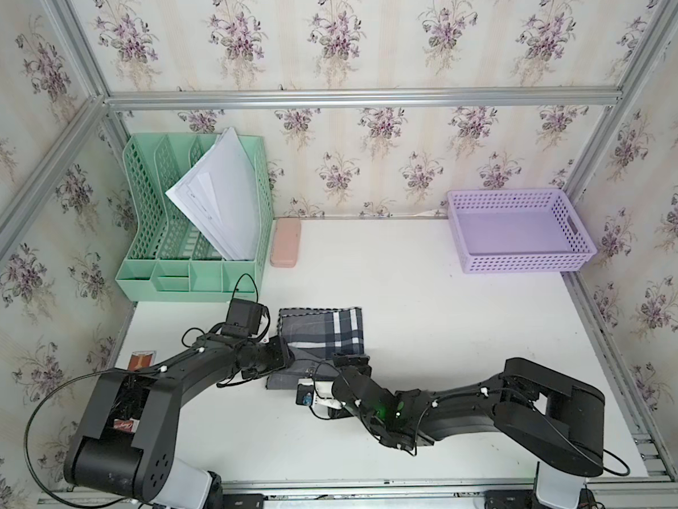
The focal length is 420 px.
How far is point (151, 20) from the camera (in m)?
0.856
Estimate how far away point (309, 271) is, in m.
1.110
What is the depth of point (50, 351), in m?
0.813
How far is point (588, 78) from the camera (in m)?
0.958
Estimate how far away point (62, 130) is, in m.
0.844
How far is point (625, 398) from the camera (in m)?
0.915
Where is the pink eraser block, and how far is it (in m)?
(286, 237), 1.181 m
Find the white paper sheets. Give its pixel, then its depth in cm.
(220, 193), 96.6 cm
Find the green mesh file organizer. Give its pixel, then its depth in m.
(169, 257), 1.095 m
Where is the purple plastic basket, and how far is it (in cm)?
(533, 229), 118.1 cm
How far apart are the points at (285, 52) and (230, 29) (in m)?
0.119
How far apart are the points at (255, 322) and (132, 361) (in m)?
0.359
